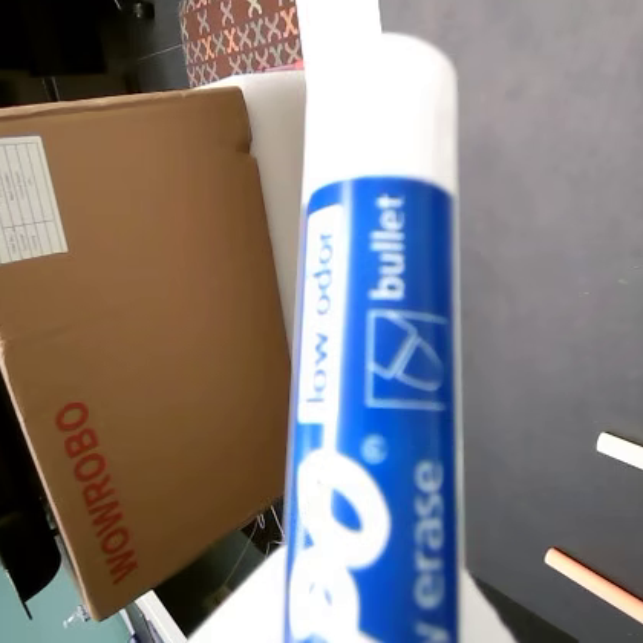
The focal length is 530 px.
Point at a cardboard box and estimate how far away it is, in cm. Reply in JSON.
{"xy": [115, 352], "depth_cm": 41.1}
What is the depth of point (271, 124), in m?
0.459
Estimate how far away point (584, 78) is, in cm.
22.3
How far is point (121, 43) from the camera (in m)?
2.023
